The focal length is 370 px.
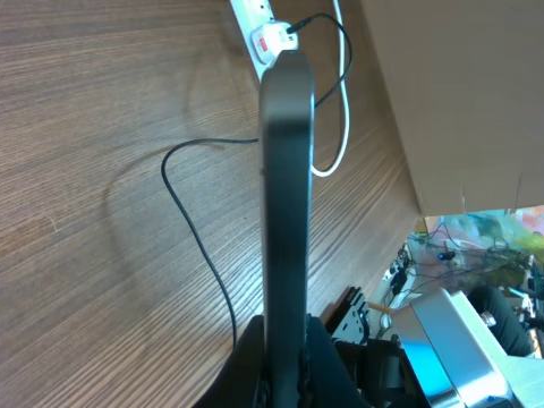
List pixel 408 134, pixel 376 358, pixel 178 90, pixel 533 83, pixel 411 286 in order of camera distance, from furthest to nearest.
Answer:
pixel 411 286, pixel 408 134, pixel 533 83, pixel 376 358, pixel 178 90

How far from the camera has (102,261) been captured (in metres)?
0.366

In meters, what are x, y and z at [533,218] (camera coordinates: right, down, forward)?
(1.574, 0.085, 2.128)

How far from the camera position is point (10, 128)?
321 millimetres

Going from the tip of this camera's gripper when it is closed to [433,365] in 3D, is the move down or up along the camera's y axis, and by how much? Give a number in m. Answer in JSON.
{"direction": "down", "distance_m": 0.019}

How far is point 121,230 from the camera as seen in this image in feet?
1.254

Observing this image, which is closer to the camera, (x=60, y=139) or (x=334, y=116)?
(x=60, y=139)

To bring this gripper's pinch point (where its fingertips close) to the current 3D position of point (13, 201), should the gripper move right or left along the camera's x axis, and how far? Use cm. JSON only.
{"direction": "left", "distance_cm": 22.2}

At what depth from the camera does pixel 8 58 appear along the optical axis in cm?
32.5

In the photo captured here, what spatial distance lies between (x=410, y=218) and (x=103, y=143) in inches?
29.30

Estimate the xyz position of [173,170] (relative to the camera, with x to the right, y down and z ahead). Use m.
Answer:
(-0.113, -0.039, 0.432)

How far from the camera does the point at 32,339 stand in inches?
12.53

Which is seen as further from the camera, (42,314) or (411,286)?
(411,286)

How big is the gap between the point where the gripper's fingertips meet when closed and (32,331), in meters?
0.314

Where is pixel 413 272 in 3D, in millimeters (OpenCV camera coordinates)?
(1018, 493, 2598)

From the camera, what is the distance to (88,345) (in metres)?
0.350

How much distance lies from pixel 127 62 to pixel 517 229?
8.150 feet

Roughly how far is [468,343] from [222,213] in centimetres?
38.4

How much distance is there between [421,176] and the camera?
2.987ft

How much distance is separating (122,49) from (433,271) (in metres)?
2.584

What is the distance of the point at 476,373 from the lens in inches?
4.30

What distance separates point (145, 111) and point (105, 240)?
14.8 centimetres

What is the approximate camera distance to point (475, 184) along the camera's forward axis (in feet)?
2.733

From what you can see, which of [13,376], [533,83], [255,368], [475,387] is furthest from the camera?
[533,83]

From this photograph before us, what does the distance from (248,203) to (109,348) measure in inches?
9.52

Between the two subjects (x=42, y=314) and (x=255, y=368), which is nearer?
(x=255, y=368)

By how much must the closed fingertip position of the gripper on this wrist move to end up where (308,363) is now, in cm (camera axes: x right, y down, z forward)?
(0.4, -0.3, -2.4)
